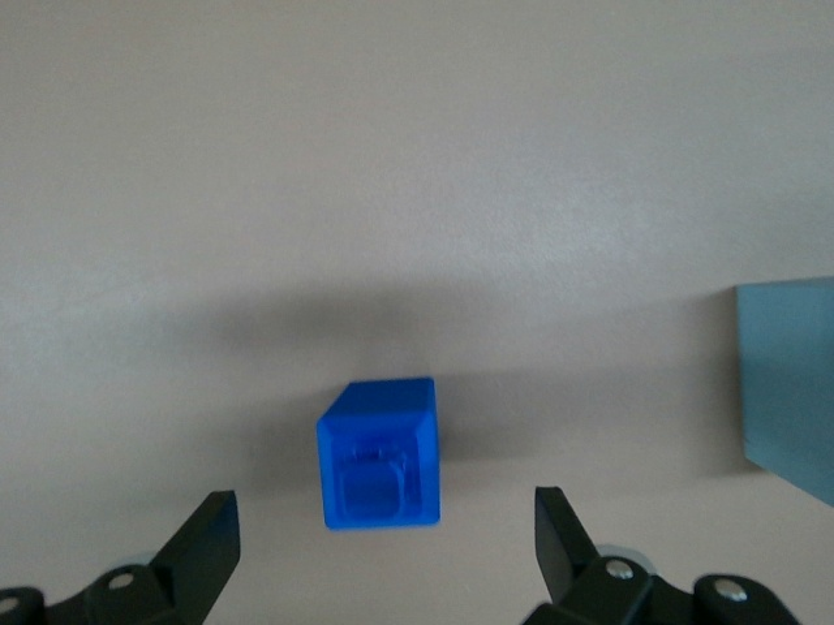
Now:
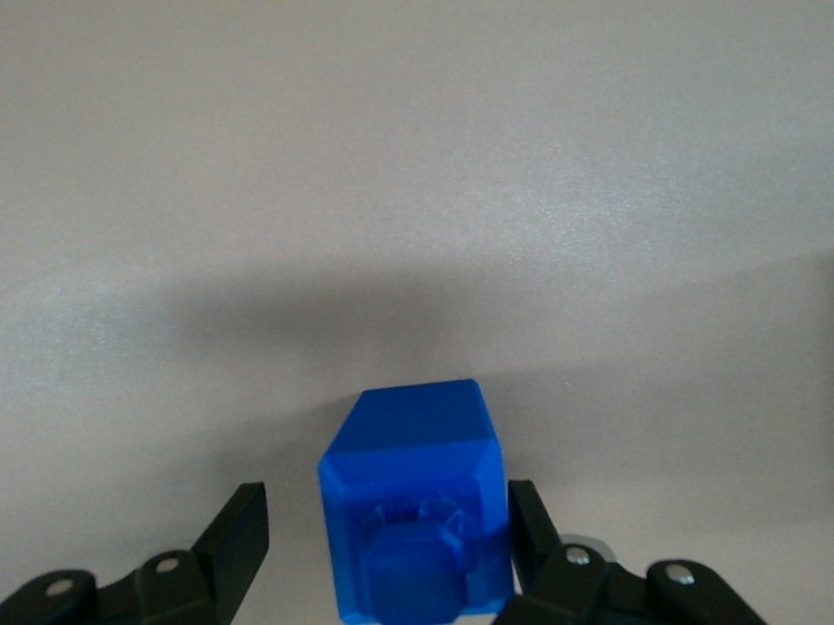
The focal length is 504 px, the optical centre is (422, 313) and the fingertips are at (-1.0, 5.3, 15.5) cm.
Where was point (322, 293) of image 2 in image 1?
[323, 308]
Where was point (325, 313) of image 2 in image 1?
[324, 323]
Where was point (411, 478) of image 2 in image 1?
[375, 432]
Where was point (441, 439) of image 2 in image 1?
[397, 411]
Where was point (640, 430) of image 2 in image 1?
[550, 419]
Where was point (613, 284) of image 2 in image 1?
[534, 313]
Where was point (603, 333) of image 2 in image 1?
[526, 348]
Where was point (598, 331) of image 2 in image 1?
[523, 346]
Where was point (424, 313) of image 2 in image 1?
[398, 325]
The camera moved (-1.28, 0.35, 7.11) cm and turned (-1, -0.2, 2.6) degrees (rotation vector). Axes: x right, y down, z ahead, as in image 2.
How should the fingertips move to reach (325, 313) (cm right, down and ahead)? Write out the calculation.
In image 1: (324, 323)
Lens distortion: small
Corrected for the turn = (324, 323) rotated by (1, 0.2, -2.6) degrees = (326, 319)
Parallax in y = 319 - 313 = 6 px, too small to triangulate
Depth by eye ≈ 19.1 cm
Right of the camera = (x - centre x) × depth / focal length = (325 - 422) × 19.1 / 504 = -3.7 cm
Down from the camera = (y - centre y) × depth / focal length = (313 - 313) × 19.1 / 504 = 0.0 cm
From the fingertips = (right, down, depth) - fingertips = (-3.7, 0.0, 19.1) - (-1.0, 5.3, 15.5) = (-2.7, -5.3, 3.6) cm
Is that point where the fingertips would close? no
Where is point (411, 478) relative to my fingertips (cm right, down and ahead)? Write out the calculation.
In image 1: (375, 432)
Lens distortion: small
Corrected for the turn = (375, 432) rotated by (1, 0.2, -2.6) degrees = (382, 425)
Parallax in y = 425 - 478 = -53 px
Pixels from centre = 425 - 313 = 112 px
Depth = (focal length × move down - pixels from centre × move ahead) / parallax = (504 × 0.35 - 112 × 7.11) / (-53) = (176.4 - 796.32) / (-53) = -619.92 / (-53) = 11.7 cm
Right of the camera = (x - centre x) × depth / focal length = (411 - 422) × 11.7 / 504 = -0.3 cm
Down from the camera = (y - centre y) × depth / focal length = (478 - 313) × 11.7 / 504 = 3.8 cm
From the fingertips = (right, down, depth) - fingertips = (-0.3, 3.8, 11.7) - (-1.0, 5.3, 15.5) = (0.7, -1.5, -3.8) cm
Is that point where the fingertips would close? no
